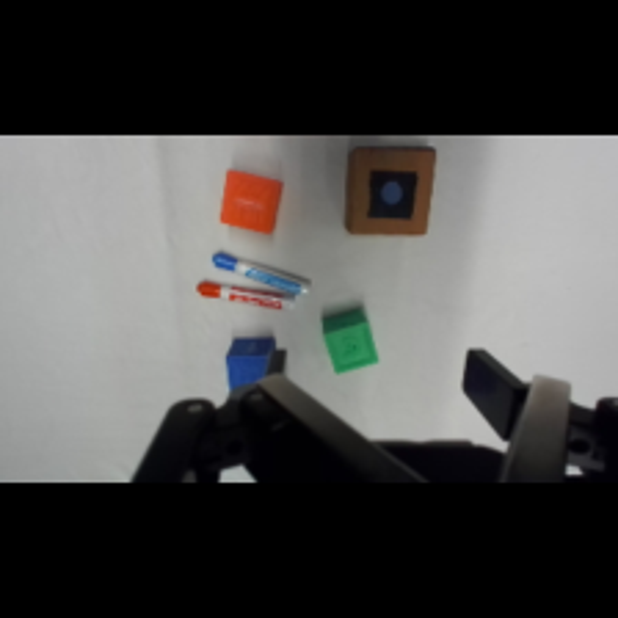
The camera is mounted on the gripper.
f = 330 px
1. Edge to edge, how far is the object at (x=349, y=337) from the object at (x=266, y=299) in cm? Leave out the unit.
4
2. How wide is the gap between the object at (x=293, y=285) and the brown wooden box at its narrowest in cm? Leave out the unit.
8
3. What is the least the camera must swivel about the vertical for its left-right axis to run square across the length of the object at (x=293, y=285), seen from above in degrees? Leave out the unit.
68
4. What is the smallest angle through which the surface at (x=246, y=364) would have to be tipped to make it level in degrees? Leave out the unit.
6
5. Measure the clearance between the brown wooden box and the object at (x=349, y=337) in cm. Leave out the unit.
10
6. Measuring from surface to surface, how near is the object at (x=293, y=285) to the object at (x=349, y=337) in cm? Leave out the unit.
4
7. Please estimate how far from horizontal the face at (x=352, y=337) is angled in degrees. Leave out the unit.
4
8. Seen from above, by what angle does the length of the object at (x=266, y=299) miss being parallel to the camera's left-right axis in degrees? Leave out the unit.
9
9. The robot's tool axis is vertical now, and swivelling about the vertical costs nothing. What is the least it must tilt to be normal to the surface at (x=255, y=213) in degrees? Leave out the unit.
1
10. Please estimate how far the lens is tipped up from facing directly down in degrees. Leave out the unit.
18
